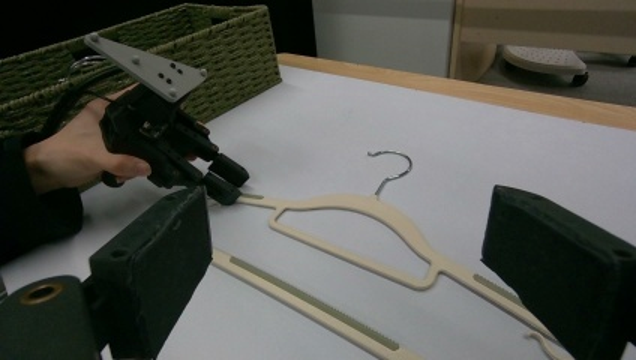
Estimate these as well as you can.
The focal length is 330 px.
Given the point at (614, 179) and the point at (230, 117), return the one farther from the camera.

the point at (230, 117)

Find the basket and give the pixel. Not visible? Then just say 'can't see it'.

(186, 38)

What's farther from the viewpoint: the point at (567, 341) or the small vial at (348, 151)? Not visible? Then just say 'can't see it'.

can't see it

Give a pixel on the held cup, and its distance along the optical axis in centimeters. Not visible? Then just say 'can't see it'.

can't see it

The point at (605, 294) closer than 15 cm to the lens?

yes

